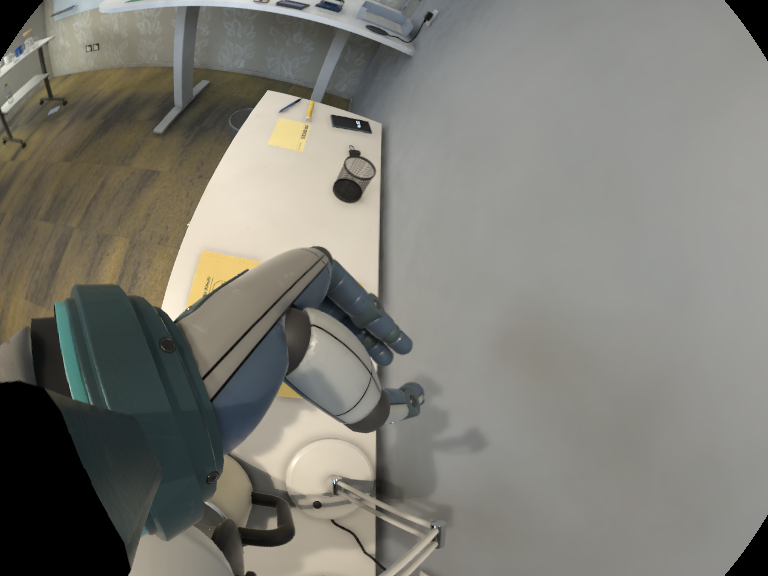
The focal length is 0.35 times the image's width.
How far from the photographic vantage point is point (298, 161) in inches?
25.46

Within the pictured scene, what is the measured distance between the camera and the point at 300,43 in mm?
1588

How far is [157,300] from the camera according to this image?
0.967 meters

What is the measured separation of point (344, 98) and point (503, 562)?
118.68 inches

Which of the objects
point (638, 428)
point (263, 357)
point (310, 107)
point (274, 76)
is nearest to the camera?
point (263, 357)

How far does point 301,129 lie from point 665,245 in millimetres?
869

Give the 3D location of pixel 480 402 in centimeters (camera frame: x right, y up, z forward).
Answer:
(11.6, -13.8, 29.0)

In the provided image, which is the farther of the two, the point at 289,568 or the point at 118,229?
the point at 118,229

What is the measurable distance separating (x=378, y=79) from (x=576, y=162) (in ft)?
5.097

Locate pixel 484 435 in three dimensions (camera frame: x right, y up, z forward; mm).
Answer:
(118, -174, 269)

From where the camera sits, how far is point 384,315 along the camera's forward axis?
0.157 meters

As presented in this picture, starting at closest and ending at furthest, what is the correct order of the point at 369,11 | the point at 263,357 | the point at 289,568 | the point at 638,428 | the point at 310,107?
the point at 263,357
the point at 638,428
the point at 289,568
the point at 310,107
the point at 369,11

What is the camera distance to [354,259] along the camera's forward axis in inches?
24.07

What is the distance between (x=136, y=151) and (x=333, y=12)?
153.0cm

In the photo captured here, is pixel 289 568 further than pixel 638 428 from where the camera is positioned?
Yes

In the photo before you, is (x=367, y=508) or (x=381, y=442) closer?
(x=367, y=508)

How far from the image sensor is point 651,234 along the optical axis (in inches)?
5.47

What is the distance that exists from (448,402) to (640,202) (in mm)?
330

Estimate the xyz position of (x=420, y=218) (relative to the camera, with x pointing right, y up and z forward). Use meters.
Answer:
(0.072, 0.138, 0.518)

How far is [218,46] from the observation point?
4.645 ft

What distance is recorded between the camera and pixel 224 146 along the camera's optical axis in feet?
4.648

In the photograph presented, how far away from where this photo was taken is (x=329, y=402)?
85 millimetres

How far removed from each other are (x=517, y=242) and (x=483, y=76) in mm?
359
